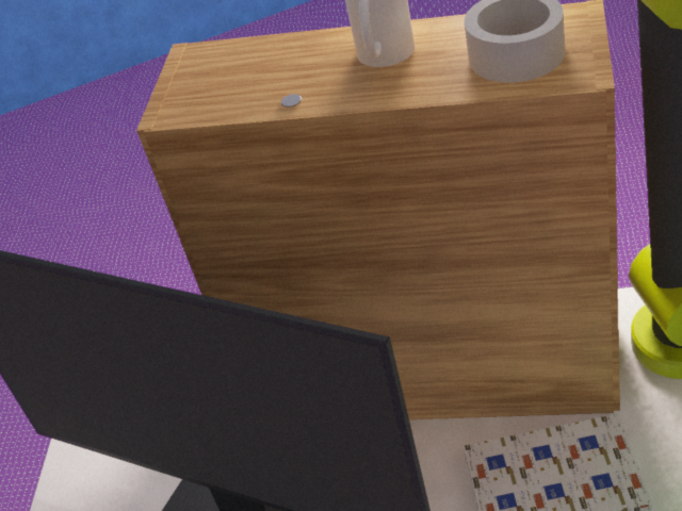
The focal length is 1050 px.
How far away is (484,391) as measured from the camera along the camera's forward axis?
1.39 metres

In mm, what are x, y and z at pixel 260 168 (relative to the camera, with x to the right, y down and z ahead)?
(-90, -97, 1171)

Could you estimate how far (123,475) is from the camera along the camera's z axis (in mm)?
1478

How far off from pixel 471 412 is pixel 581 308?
0.812ft

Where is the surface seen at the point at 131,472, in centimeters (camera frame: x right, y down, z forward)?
(-29.3, 30.4, 147.9)

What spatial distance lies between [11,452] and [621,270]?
61.66 inches

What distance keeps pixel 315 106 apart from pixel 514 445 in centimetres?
53.4

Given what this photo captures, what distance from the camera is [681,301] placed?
4.321 ft

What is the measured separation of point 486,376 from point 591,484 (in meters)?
0.19

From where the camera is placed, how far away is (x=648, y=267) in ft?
4.53

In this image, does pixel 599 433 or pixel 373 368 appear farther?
pixel 599 433

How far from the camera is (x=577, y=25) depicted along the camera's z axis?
3.769 ft

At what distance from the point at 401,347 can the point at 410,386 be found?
0.260 feet

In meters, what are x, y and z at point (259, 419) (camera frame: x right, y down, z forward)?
(-0.089, 0.179, 1.145)

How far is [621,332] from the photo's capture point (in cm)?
149.3

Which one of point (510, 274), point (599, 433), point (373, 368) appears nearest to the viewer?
point (373, 368)

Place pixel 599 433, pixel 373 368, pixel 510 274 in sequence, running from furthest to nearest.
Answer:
pixel 599 433
pixel 510 274
pixel 373 368

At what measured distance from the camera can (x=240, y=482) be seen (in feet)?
4.18

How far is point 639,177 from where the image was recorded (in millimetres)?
2860

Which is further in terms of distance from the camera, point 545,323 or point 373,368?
point 545,323

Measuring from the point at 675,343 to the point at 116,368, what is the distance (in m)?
0.71

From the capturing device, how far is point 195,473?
4.299 ft

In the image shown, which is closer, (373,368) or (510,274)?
(373,368)
